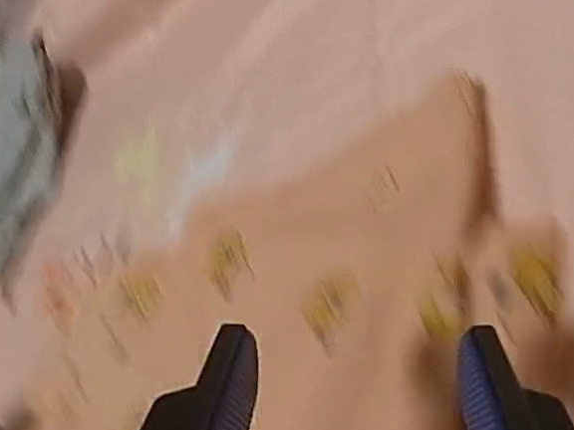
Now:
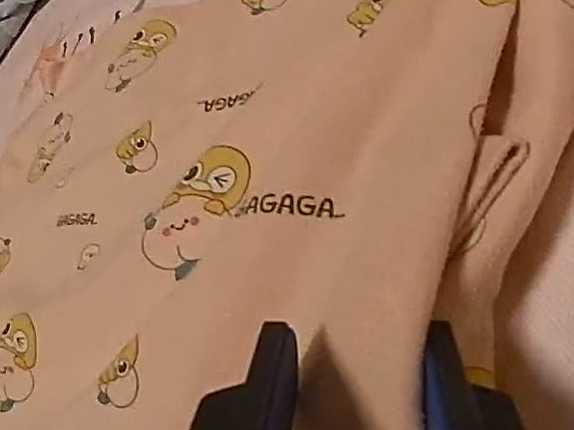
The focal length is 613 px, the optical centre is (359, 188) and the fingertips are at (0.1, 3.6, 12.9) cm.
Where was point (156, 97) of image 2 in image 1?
[153, 377]
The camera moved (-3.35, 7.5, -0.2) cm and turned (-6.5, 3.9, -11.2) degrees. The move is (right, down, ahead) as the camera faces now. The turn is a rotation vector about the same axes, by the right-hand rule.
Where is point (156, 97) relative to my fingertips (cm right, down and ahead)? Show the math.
In image 1: (153, 377)
Lens distortion: too large to triangulate
Depth: about 26.3 cm
Right of the camera: about -9.1 cm
Down from the camera: about -4.1 cm
From the fingertips = (right, down, depth) - fingertips = (-9.1, -4.1, 26.3) - (0.1, 3.6, 12.9) = (-9.2, -7.7, 13.4) cm
Between the fingers? no
